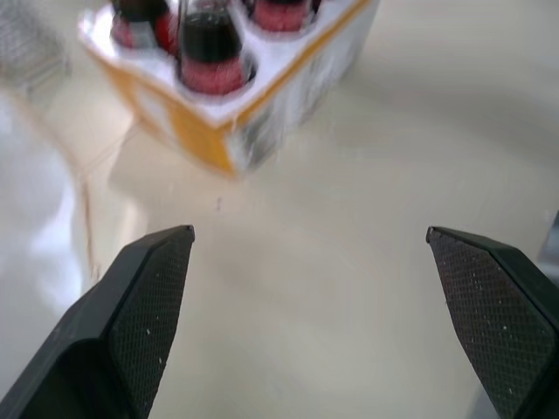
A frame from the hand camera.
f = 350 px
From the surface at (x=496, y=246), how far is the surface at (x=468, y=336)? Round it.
In the real scene, the surface at (x=496, y=246) and the surface at (x=468, y=336) are separated by 1in, point to point.

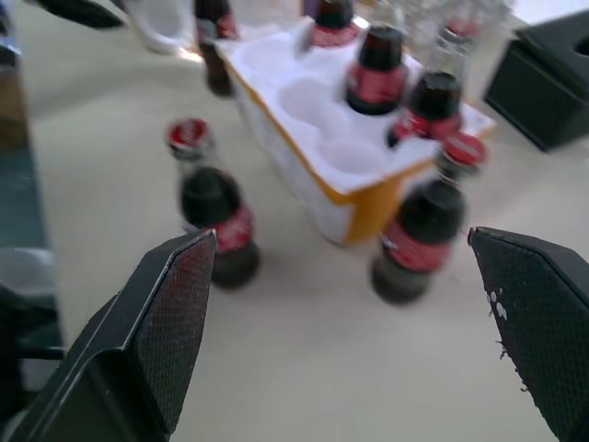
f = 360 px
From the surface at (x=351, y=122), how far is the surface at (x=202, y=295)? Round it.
In the real scene, the surface at (x=351, y=122) and the surface at (x=202, y=295) are separated by 12in, point to point.

